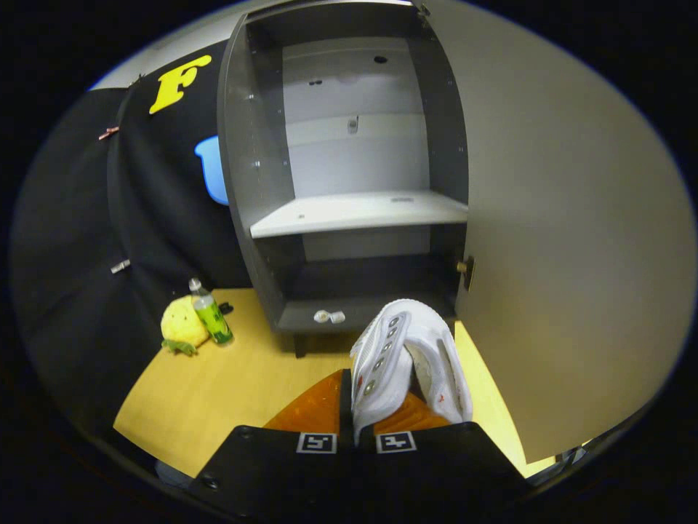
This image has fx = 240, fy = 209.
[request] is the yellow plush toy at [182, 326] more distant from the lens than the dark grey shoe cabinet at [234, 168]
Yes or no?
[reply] yes
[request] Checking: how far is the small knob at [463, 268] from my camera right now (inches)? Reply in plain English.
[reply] The small knob at [463, 268] sits 13.3 inches from the camera.
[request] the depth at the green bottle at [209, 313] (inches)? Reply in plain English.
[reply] From the viewpoint of this photo, the green bottle at [209, 313] is 18.9 inches away.
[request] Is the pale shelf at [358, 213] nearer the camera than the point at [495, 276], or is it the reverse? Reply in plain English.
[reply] Of the pale shelf at [358, 213] and the point at [495, 276], the one in front from the camera's view is the point at [495, 276].
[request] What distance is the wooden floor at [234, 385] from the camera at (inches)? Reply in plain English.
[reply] Relative to the camera, the wooden floor at [234, 385] sits at a depth of 15.9 inches.
